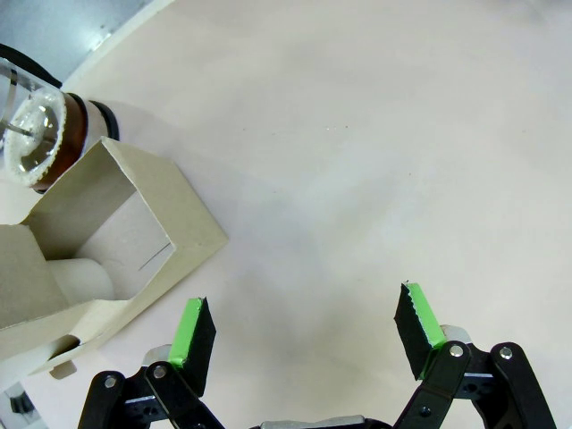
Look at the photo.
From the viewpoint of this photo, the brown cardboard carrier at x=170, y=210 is 18.6 centimetres away.
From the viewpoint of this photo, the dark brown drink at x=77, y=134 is 20.7 centimetres away.
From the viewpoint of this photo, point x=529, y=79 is 21.8 centimetres away.
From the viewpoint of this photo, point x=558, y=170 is 21.1 centimetres away.
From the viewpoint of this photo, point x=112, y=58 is 27.9 centimetres away.
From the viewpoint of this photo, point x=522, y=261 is 21.4 centimetres away.
